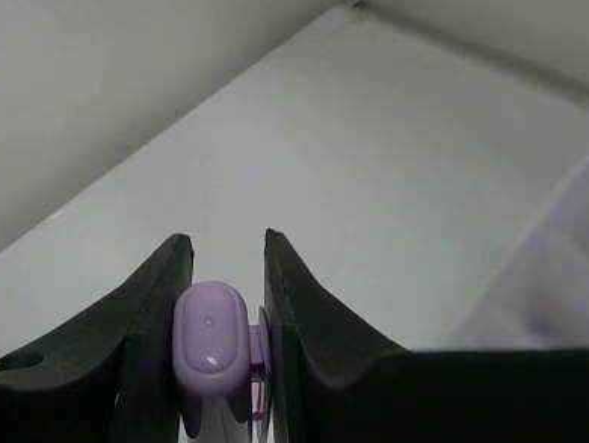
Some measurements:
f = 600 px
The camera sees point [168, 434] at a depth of 11.4 cm.
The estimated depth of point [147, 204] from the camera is 66.2 cm.
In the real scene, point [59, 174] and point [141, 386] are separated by 70.0 cm, point to point.
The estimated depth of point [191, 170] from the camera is 67.4 cm.
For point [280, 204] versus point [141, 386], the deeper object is point [280, 204].
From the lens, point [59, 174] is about 72.6 cm away.
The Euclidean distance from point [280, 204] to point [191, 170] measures 13.7 cm.
